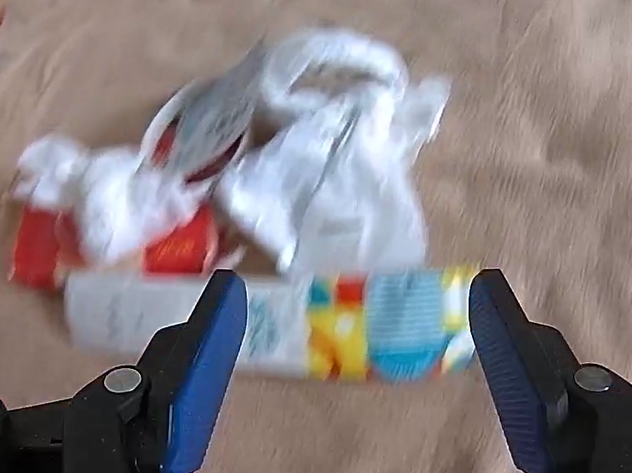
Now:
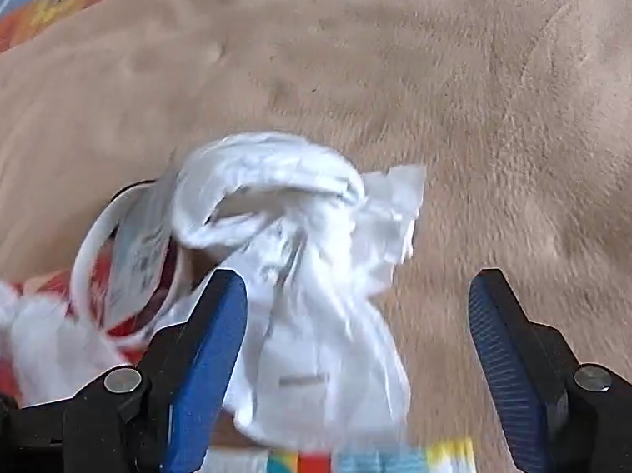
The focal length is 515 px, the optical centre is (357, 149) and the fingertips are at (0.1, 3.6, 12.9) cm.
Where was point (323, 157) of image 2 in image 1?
[382, 51]
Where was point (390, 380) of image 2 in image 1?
[412, 230]
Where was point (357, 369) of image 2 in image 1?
[387, 219]
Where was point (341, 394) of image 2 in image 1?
[372, 238]
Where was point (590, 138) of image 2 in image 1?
[573, 81]
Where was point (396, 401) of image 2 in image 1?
[416, 246]
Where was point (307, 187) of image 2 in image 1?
[369, 70]
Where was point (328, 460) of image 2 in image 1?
[362, 282]
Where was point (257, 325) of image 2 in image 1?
[309, 181]
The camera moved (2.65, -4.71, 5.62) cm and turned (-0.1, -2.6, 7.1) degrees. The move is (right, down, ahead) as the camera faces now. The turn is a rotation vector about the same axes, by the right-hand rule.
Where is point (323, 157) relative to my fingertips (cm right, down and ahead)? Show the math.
Match in image 1: (382, 51)
Lens distortion: small
With the camera's turn undone = (382, 51) rotated by (0.1, 2.6, -7.1) degrees = (393, 46)
Parallax in y = 46 - 157 = -111 px
Pixels from centre = 46 - 149 = -103 px
Depth = (focal length * move down - pixels from centre * move ahead) / parallax = (515 * (-4.71) - (-103) * 5.62) / (-111) = (-2425.65 - (-578.86)) / (-111) = -1846.79 / (-111) = 16.6 cm
Right of the camera = (x - centre x) * depth / focal length = (323 - 357) * 16.6 / 515 = -1.1 cm
Down from the camera = (y - centre y) * depth / focal length = (157 - 149) * 16.6 / 515 = 0.3 cm
Offset = (right, down, depth) - fingertips = (-1.1, 0.3, 16.6) - (0.1, 3.6, 12.9) = (-1.2, -3.3, 3.7) cm
Between the fingers? no
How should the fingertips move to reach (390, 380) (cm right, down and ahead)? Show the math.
Match in image 1: (412, 230)
Lens distortion: too large to triangulate
Depth ~ 15.6 cm
Right of the camera ~ 1.1 cm
Down from the camera ~ 7.6 cm
Offset = (right, down, depth) - fingertips = (1.1, 7.6, 15.6) - (0.1, 3.6, 12.9) = (1.0, 4.0, 2.7) cm
Between the fingers? no
